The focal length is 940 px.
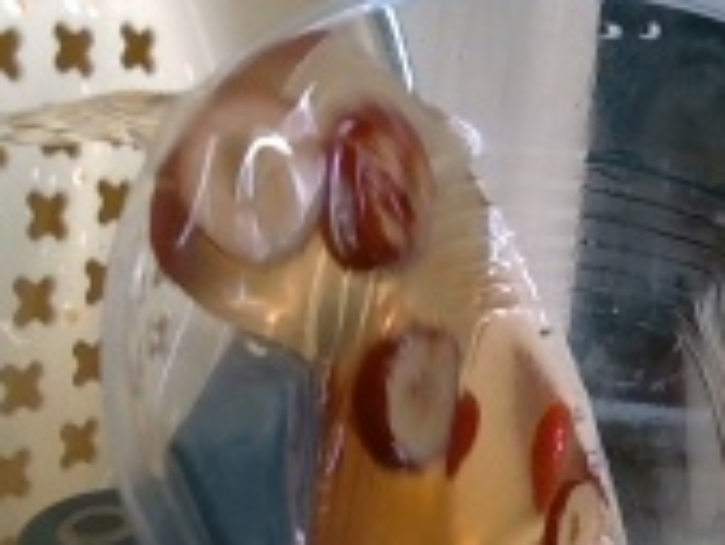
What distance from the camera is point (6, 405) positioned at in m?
0.121

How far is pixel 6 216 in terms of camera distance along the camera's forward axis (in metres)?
0.121

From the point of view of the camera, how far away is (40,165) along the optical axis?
0.124 m

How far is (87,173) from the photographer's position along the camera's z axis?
13.1 centimetres

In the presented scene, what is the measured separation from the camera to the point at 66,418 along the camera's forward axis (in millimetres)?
129

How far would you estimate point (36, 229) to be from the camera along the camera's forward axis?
0.124 metres

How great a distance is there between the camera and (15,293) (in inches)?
4.80

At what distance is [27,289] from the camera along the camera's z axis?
123 millimetres
